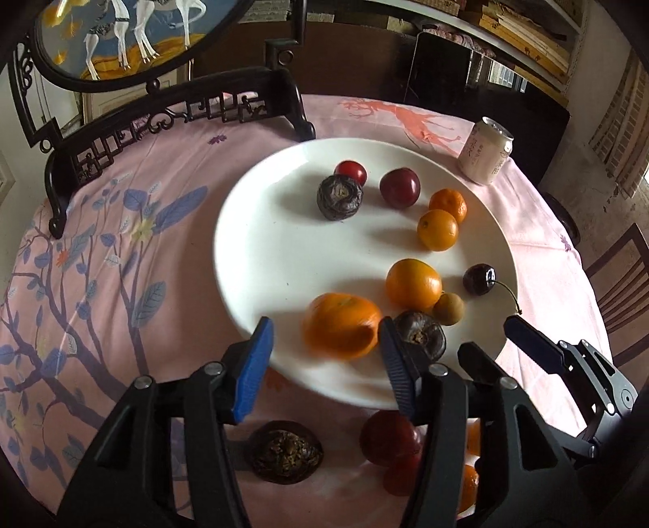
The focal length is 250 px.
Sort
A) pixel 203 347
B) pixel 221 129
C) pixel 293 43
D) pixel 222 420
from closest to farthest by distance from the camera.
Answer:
1. pixel 222 420
2. pixel 203 347
3. pixel 293 43
4. pixel 221 129

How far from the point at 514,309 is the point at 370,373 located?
0.13 metres

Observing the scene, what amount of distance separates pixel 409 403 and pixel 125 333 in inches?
7.80

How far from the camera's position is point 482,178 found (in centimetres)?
29.3

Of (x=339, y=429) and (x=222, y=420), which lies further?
(x=339, y=429)

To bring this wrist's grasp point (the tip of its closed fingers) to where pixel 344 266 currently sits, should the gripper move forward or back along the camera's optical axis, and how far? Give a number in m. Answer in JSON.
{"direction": "forward", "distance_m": 0.064}

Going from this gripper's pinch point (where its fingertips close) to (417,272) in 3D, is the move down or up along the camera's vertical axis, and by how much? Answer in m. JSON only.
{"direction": "up", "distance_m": 0.025}

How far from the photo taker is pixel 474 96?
5.371 feet

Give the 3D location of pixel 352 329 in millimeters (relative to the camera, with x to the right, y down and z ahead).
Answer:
(15, 38, 128)

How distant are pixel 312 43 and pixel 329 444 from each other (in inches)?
41.96

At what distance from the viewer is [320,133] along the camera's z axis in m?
0.32

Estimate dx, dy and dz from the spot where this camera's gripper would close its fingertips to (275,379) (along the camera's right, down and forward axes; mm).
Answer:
(-32, 43, 14)

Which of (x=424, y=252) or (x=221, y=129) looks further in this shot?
(x=221, y=129)

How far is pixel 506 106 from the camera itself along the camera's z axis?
1297 mm

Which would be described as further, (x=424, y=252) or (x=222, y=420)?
(x=424, y=252)

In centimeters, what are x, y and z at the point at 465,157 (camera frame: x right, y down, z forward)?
(20.2, -14.3, 29.7)

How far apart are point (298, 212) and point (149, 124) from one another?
0.25 m

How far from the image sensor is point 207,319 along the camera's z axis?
15.8cm

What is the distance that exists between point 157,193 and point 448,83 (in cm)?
270.2

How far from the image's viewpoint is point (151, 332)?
0.15 metres

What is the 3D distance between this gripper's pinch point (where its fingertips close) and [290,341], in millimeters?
34

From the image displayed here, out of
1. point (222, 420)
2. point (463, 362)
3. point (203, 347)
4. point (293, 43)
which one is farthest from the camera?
point (293, 43)

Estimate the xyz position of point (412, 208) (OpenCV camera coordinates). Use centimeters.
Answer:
(8.9, -5.0, 24.0)

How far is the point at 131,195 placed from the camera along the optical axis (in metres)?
0.22

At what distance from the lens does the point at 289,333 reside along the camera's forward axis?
0.510 ft

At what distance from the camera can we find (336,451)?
121 millimetres

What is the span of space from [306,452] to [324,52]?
3.477 ft
